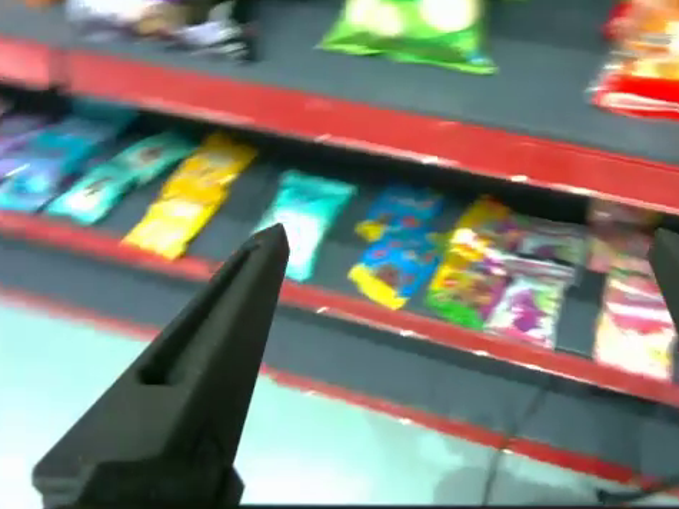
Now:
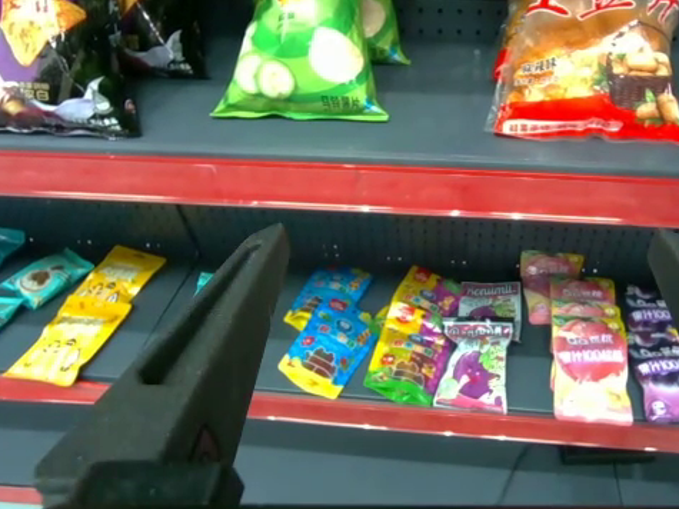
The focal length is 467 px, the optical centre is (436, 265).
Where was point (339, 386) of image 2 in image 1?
[401, 299]
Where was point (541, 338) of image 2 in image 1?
[597, 286]
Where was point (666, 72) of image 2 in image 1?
out of view
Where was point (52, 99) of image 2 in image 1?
[181, 19]
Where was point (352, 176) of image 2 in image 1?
[447, 135]
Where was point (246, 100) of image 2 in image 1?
[354, 37]
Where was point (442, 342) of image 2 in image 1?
[502, 274]
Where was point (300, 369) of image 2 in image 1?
[368, 279]
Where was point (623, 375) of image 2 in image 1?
[668, 335]
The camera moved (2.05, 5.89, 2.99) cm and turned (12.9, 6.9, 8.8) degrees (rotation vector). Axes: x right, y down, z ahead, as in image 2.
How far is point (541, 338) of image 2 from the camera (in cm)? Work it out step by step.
In image 1: (597, 286)
Lens distortion: small
Corrected for the turn = (597, 286) rotated by (-12.9, -6.9, -8.8) degrees = (549, 370)
Disparity in y = 370 - 338 = 32 px
Pixels from centre = 370 - 265 = 105 px
Depth = (focal length * move down - pixels from centre * move ahead) / disparity = (467 * 5.89 - 105 * 2.99) / 32 = (2750.63 - 313.95) / 32 = 2436.68 / 32 = 76.1 cm
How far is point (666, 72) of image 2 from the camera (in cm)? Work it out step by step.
In image 1: out of view, so can't triangulate
Estimated depth ≈ 40.3 cm
